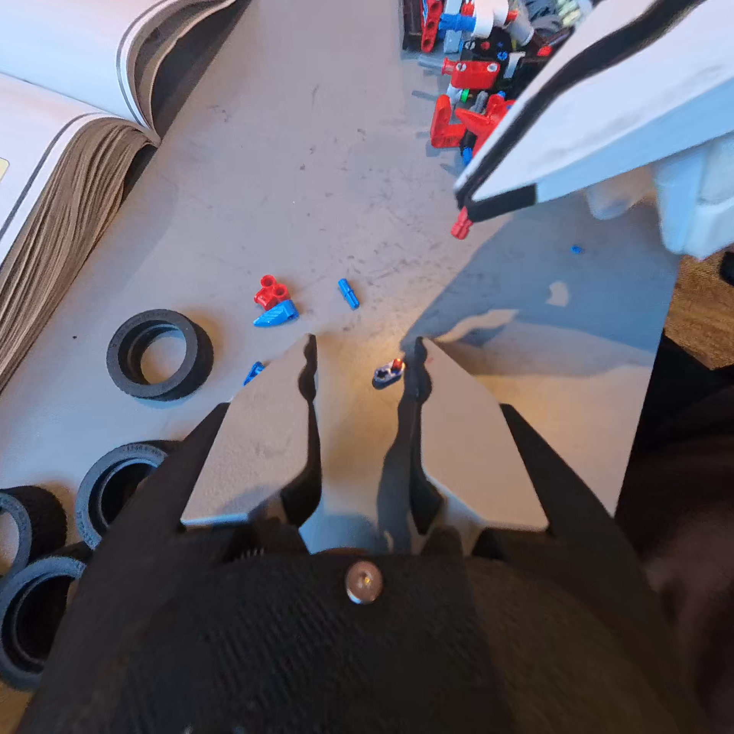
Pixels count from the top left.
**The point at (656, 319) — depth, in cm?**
15.7 cm

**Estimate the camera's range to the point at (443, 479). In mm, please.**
70 mm

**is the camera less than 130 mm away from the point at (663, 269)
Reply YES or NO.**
NO

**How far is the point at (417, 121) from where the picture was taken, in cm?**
18.7 cm

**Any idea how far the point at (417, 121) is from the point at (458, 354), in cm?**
14.7 cm

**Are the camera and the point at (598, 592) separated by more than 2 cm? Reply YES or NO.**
YES

